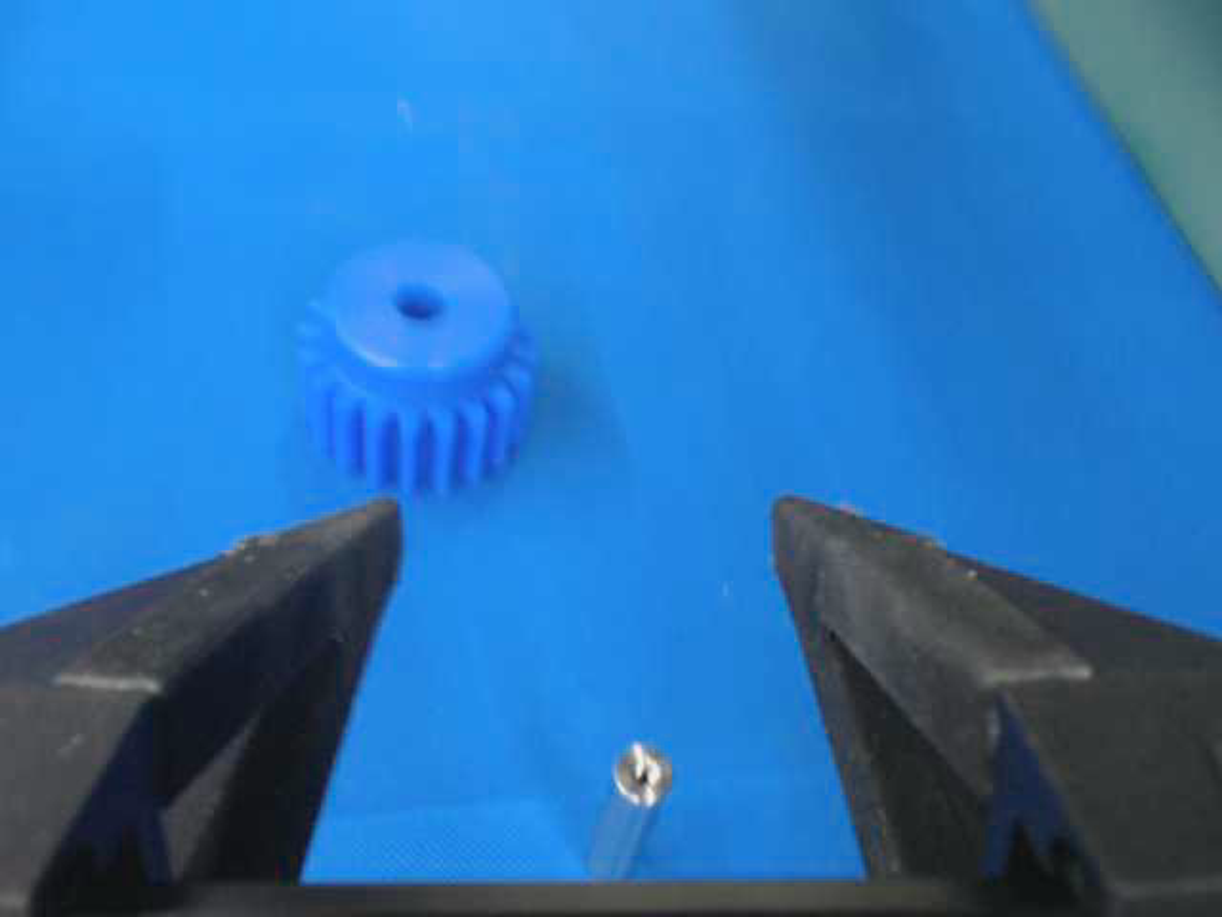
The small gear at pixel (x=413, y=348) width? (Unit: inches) 2.4 inches
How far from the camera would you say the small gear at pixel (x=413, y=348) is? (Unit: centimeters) 31.2 centimeters
